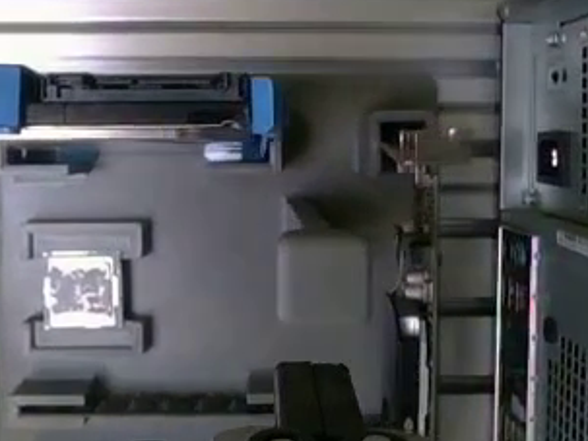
[request] please estimate depth for the small silver processor chip at [80, 290]
Use millimeters.
[reply] 360mm
[request] Distance of the surface at [117, 393] from the lens? Use millimeters.
[reply] 378mm
[request] Camera-to-surface at [72, 426] range? Use millimeters.
[reply] 358mm
[request] Find the depth of the surface at [181, 67]. Use millimeters.
[reply] 371mm
